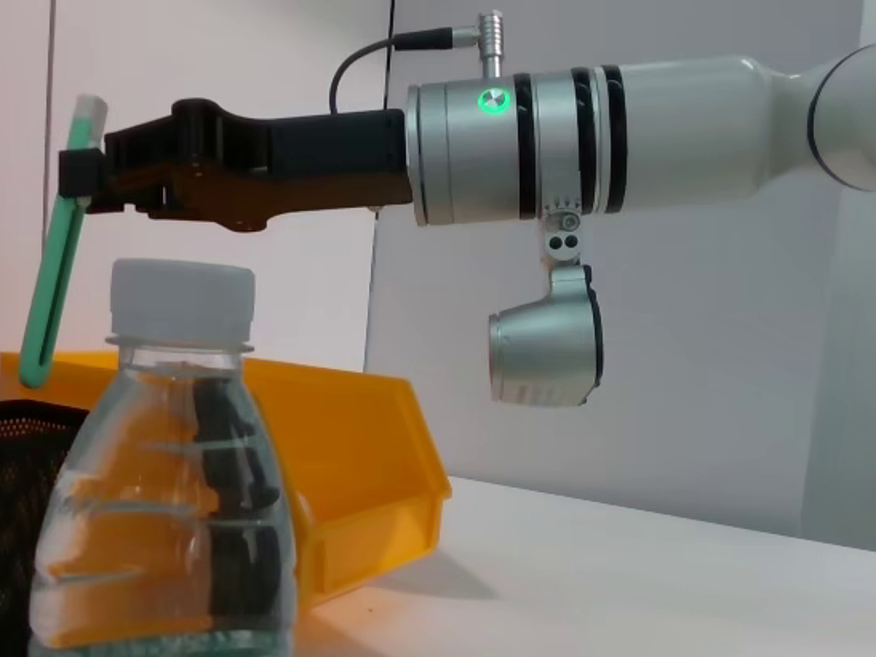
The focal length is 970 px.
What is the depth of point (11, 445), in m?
0.365
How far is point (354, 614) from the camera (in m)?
0.516
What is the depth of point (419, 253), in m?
0.898
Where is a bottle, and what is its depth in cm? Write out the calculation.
Pixel: (165, 598)
Edges: (48, 513), (288, 513)
Apparent size = 288 - 48 = 240 px
Physical size ≈ 5.2 cm
Distance from the camera = focal length × physical size / apparent size = 970 × 5.2 / 240 = 21.0 cm
